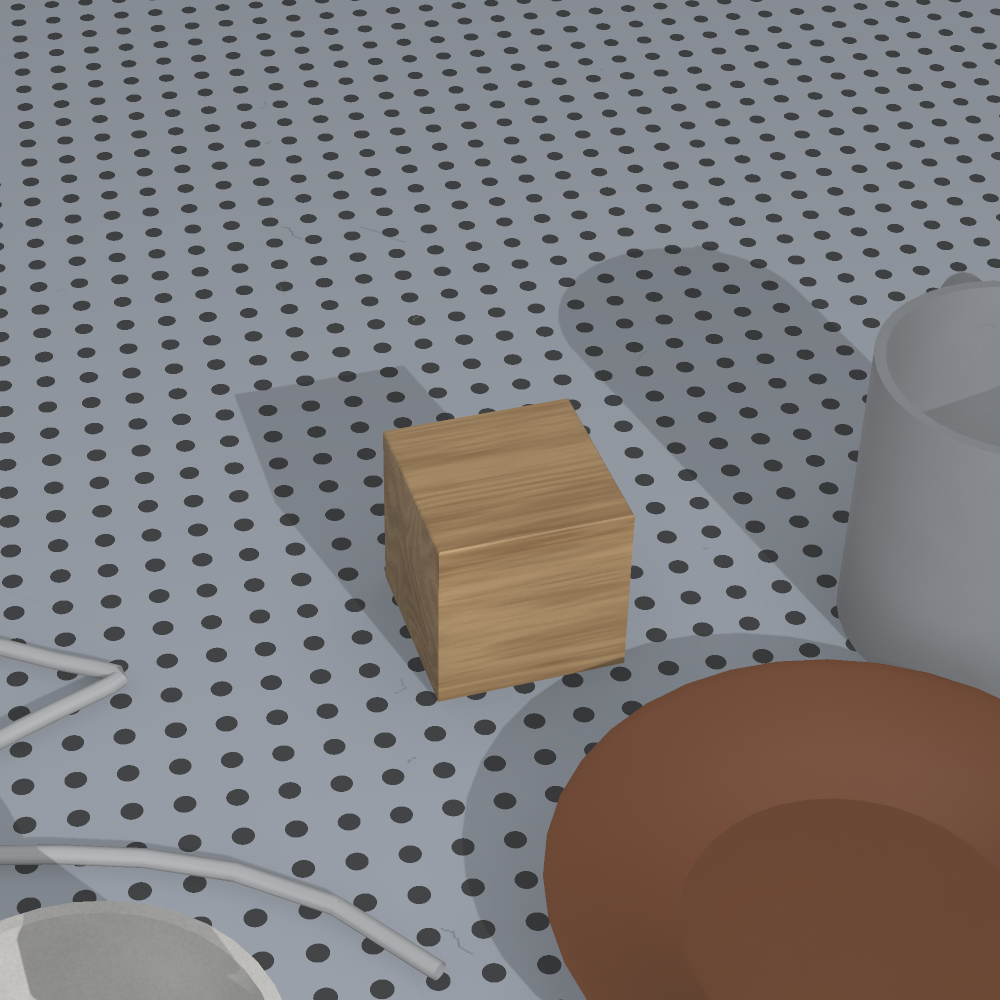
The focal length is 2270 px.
| the mug @ [930, 491] depth | 22 in |
| depth of the cube @ [506, 548] | 23 in |
| the spot at [953, 379] depth from viewpoint | 25 in |
| depth of the spot at [395, 464] | 24 in |
| camera range to the spot at [905, 773] | 23 in |
| d_depth(the spot at [47, 55], the spot at [282, 985]) | 13 in |
